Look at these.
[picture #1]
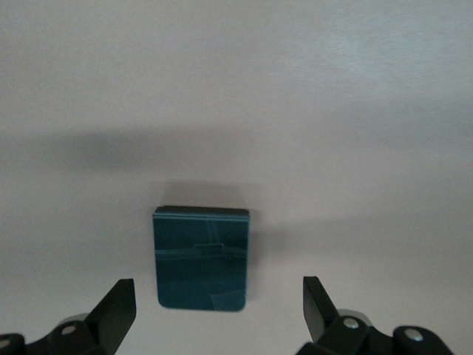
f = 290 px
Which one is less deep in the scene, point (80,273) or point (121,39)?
Point (121,39)
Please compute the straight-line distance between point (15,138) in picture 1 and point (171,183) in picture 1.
Around 12.1 cm
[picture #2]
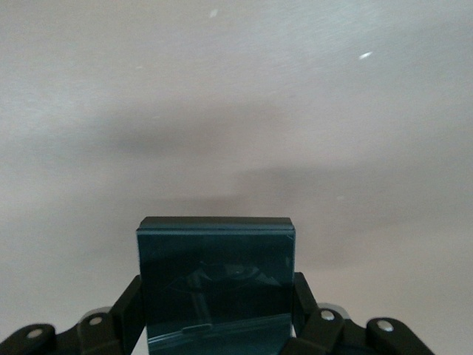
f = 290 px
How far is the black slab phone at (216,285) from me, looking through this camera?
Around 13.0 cm
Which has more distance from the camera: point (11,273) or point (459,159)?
Point (11,273)
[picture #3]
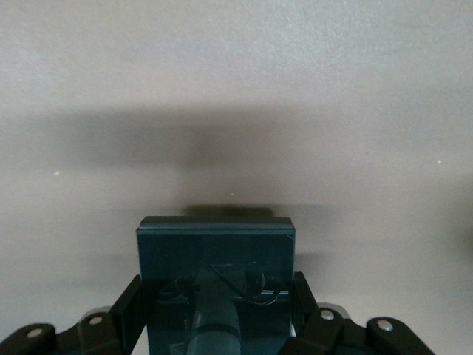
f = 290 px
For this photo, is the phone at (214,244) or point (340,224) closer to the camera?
The phone at (214,244)
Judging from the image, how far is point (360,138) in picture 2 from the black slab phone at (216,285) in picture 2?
Around 13.9 cm
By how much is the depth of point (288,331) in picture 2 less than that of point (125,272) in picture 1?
10.2 cm
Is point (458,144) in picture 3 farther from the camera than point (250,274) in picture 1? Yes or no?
No
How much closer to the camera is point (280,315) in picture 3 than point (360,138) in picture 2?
6.3 cm
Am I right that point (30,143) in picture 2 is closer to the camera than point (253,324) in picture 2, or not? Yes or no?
No
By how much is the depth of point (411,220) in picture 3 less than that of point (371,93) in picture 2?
3.1 cm
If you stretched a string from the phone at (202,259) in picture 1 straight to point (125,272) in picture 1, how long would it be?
Around 7.3 cm
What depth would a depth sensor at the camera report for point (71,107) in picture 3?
Around 14.2 cm
